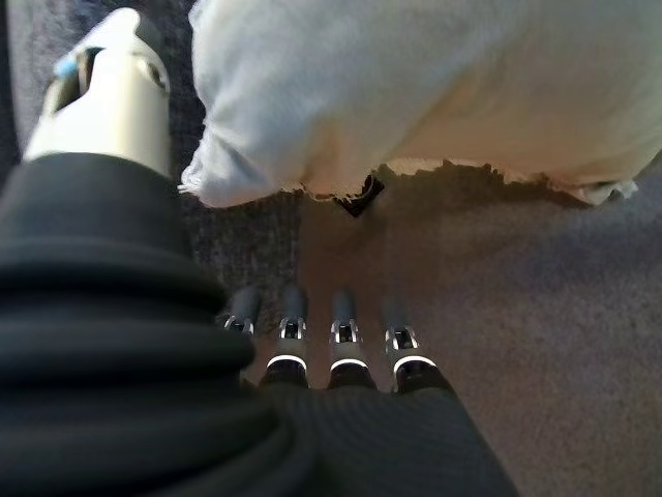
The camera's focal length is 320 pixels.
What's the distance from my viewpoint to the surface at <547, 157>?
About 20.2 cm.

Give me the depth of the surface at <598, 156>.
I'd say 20.8 cm.

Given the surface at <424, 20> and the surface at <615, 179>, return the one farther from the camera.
Probably the surface at <615, 179>.

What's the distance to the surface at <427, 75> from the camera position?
11.6 cm, roughly.

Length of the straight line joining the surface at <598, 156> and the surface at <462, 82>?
Around 15.1 cm, point to point.

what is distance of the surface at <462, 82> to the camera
It's about 12.4 cm away.

